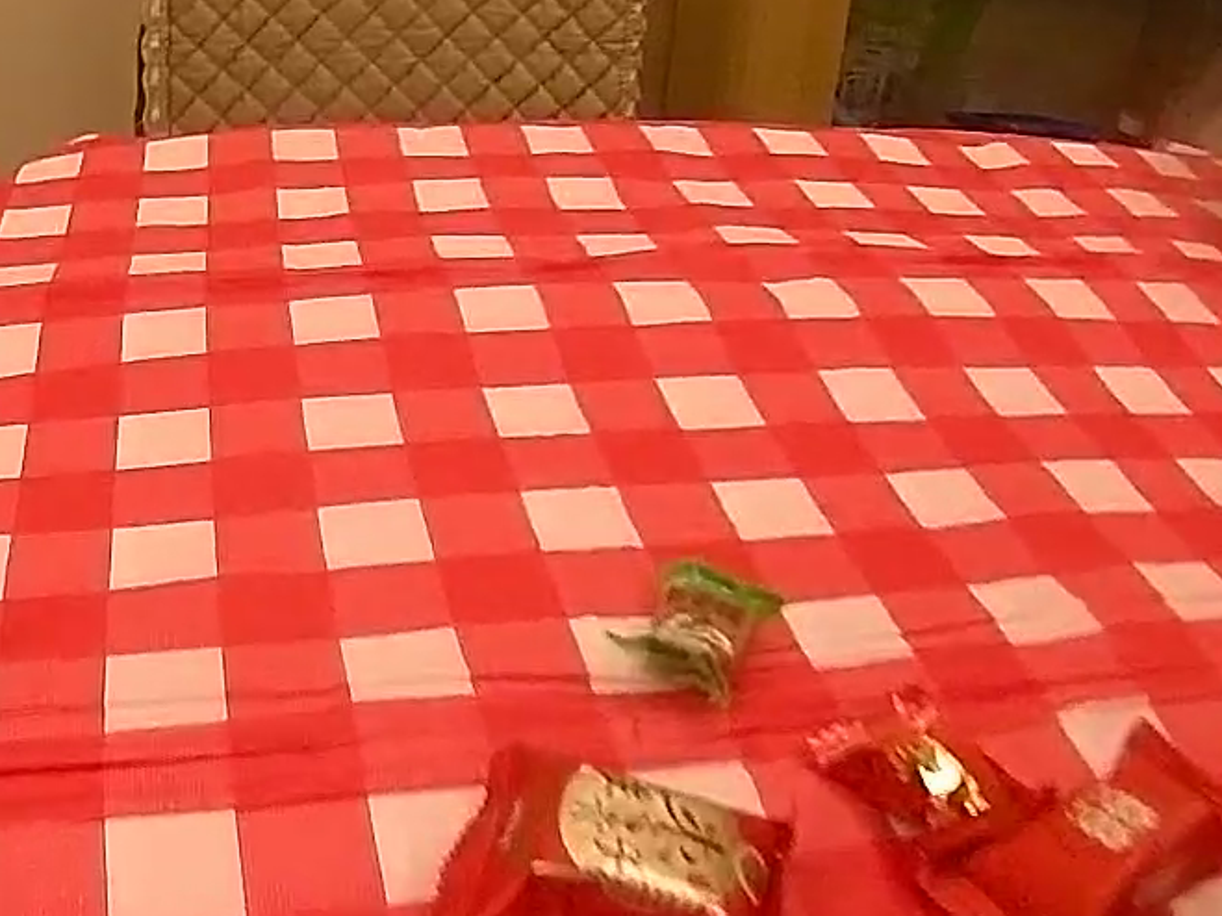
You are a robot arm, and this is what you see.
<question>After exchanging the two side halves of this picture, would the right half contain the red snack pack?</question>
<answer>no</answer>
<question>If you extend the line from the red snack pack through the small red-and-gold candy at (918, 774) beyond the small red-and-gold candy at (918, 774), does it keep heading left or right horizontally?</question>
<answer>left</answer>
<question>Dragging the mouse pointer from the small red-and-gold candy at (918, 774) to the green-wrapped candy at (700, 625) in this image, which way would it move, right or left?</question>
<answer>left</answer>
